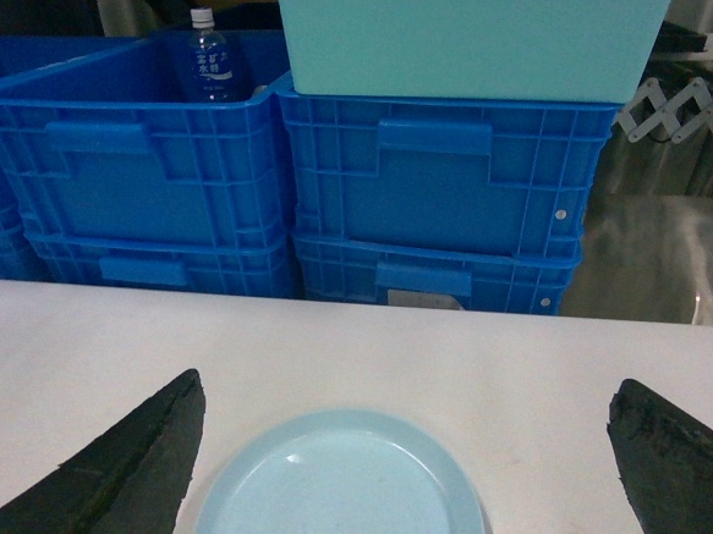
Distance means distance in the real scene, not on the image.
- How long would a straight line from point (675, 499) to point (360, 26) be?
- 41.6cm
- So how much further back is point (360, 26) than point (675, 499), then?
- 33.5cm
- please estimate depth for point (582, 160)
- 44.8cm
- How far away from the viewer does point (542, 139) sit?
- 44.3cm
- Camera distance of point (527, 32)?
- 39.4cm
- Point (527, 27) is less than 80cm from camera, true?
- yes
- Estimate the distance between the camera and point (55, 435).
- 39.6cm
